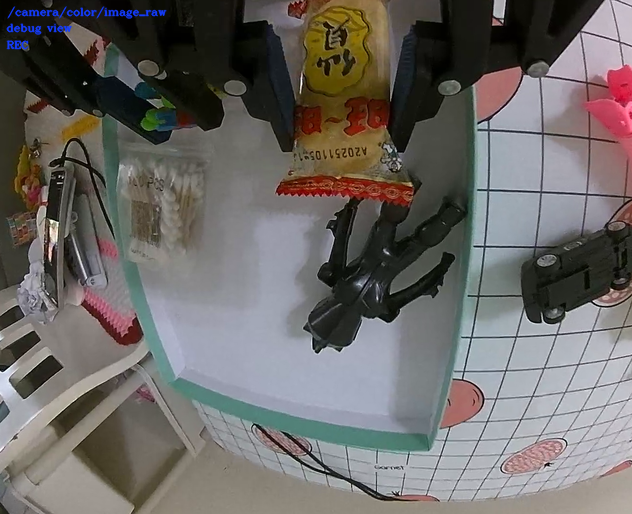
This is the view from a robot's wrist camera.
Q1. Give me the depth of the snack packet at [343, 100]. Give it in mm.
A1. That's 95 mm.

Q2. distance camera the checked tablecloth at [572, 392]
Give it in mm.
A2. It's roughly 123 mm from the lens.

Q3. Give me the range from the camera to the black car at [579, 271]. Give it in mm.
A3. Estimated at 84 mm.

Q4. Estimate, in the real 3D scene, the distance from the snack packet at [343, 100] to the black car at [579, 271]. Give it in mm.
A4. Straight line: 114 mm.

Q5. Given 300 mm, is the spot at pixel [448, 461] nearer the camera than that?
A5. yep

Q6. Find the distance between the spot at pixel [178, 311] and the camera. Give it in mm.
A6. It's 208 mm away.

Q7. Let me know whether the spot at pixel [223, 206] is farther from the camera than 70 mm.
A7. yep

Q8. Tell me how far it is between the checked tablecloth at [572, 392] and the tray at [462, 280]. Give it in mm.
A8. 128 mm or so.

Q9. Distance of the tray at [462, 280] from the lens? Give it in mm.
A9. Approximately 115 mm.

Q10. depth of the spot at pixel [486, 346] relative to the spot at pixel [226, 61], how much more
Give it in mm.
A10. The spot at pixel [486, 346] is farther by 71 mm.

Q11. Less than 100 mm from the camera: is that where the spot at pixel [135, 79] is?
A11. nope

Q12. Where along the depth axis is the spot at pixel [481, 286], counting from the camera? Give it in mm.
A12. It's about 125 mm away.

